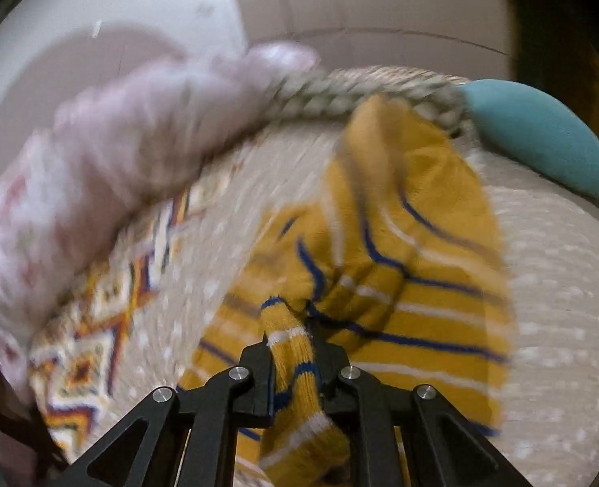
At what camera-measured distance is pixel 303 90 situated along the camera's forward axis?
463 mm

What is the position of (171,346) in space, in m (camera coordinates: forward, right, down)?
(0.208, -0.128, 0.103)

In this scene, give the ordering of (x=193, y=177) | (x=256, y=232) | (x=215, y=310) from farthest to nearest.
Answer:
(x=193, y=177), (x=256, y=232), (x=215, y=310)

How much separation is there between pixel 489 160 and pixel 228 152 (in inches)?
21.65

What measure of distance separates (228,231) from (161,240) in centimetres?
11.6

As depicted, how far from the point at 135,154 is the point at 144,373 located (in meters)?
0.314

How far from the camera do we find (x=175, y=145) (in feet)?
1.259

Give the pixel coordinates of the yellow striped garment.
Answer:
(411, 264)

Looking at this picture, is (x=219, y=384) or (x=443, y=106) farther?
(x=443, y=106)

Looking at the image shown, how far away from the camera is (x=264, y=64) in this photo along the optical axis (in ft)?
1.731

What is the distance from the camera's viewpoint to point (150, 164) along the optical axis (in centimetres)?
34.3

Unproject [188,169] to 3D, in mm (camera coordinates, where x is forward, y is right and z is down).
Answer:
(436, -217, -149)

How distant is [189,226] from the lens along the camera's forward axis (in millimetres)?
339

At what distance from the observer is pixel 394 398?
62 millimetres

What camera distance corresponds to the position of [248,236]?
11.78 inches

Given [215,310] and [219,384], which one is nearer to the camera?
[219,384]

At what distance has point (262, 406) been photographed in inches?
2.43

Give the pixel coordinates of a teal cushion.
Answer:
[536, 135]

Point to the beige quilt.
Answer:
(556, 305)

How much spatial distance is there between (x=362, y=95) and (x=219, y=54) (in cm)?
35.9
